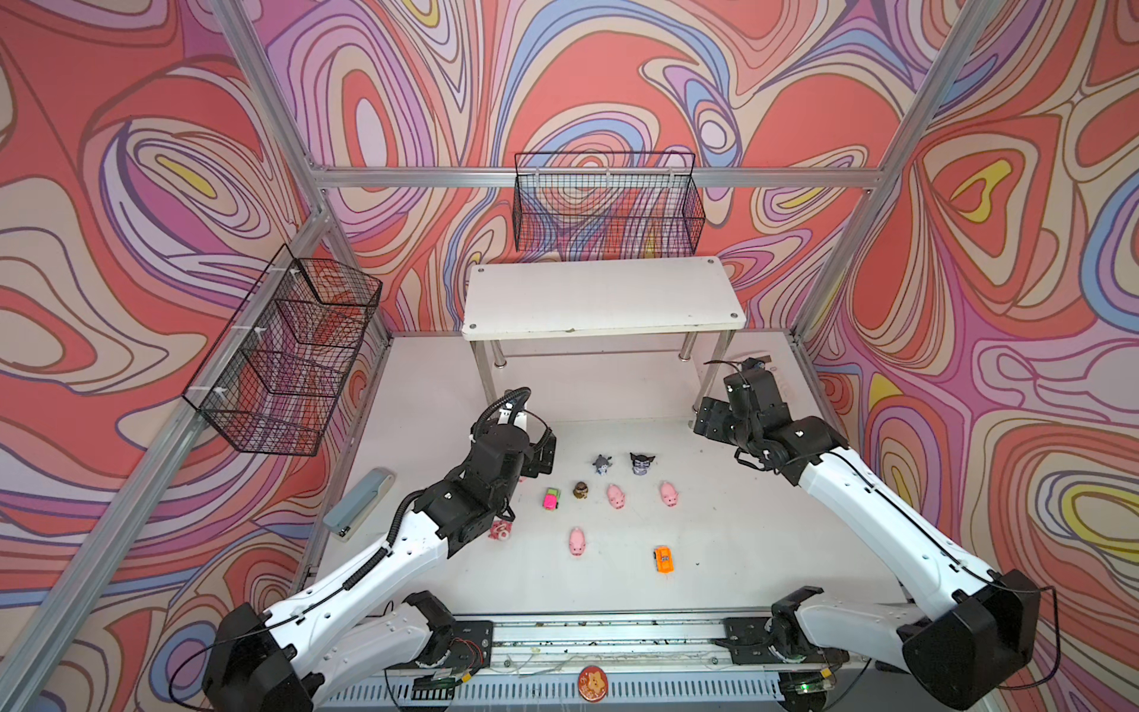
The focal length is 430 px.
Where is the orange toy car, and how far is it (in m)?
(662, 555), 0.824 m
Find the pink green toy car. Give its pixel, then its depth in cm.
(550, 498), 89.8 cm
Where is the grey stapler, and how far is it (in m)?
(362, 499), 0.870 m
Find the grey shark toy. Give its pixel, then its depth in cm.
(601, 464), 93.7 cm
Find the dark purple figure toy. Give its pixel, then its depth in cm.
(640, 463), 91.8 cm
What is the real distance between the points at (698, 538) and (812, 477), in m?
0.405
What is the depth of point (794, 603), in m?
0.653
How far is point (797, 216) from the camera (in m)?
1.010
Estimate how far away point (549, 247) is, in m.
1.078
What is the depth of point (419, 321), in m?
1.237
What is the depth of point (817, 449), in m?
0.530
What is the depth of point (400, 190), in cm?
95.0
